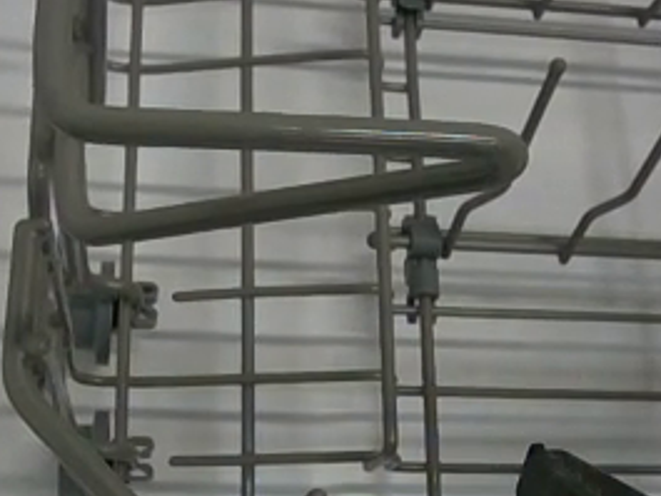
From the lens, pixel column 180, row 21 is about 15.8 in away.
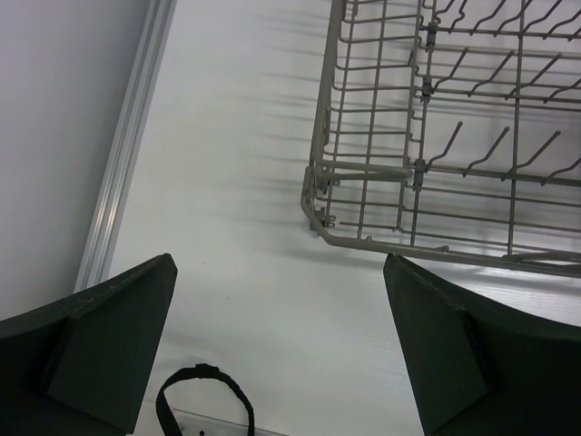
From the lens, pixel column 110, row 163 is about 20.5 in away.
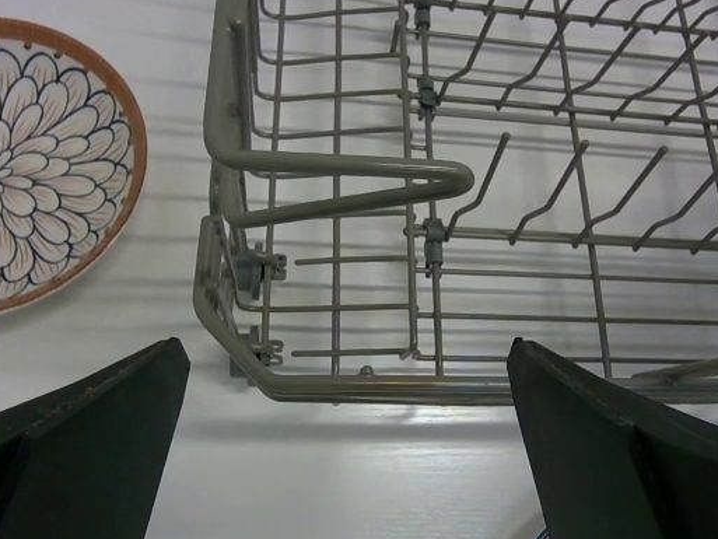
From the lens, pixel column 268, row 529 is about 12.2 in away.
